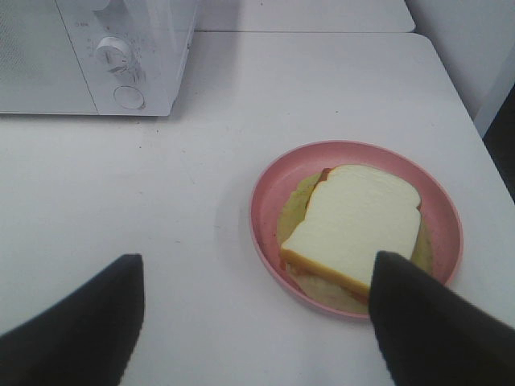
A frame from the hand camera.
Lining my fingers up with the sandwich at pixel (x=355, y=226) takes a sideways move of 9.5 centimetres to the right.
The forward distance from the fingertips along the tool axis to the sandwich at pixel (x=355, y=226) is 22.6 centimetres.
